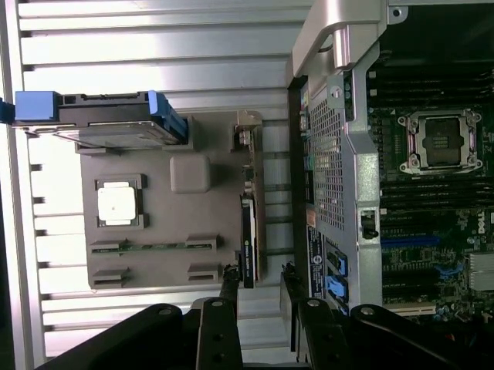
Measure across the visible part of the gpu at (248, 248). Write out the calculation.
Physical span ≈ 8.9 cm
Opposite edges: (248, 198), (249, 287)
Apparent span = √((249 − 248)² + (287 − 198)²) = 89 px
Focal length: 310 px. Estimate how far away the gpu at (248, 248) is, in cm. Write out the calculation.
Distance from the camera = focal length × physical span / apparent span = 310 × 8.9 / 89 = 31.0 cm
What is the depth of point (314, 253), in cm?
36.2
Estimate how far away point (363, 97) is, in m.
0.222
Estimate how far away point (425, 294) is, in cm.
36.6
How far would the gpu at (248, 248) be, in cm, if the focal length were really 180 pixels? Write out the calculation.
Distance from the camera = focal length × physical span / apparent span = 180 × 8.9 / 89 = 18.0 cm
